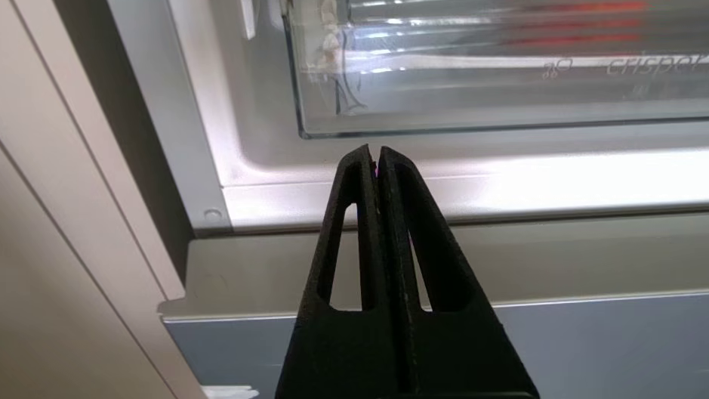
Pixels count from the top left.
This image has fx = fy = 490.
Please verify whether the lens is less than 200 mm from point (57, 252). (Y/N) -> N
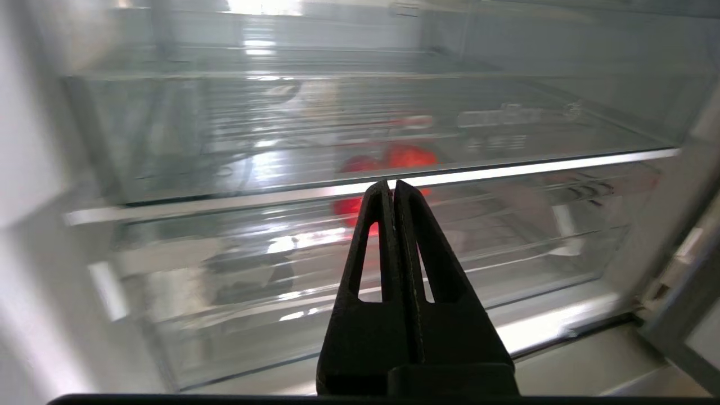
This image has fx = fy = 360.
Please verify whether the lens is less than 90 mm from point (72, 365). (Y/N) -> N
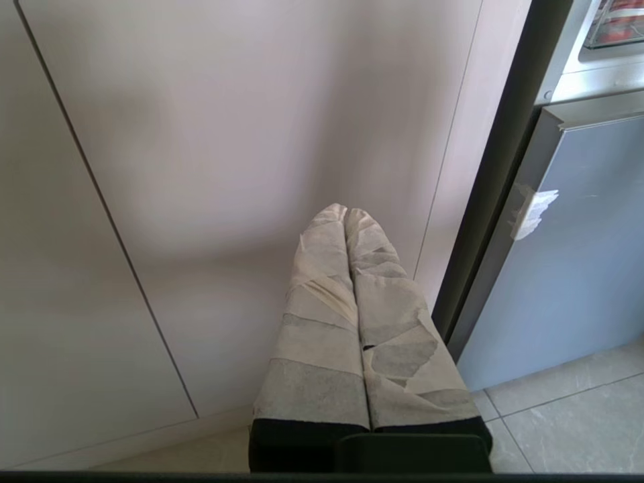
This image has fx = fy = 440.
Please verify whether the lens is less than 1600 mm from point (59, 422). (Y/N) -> Y
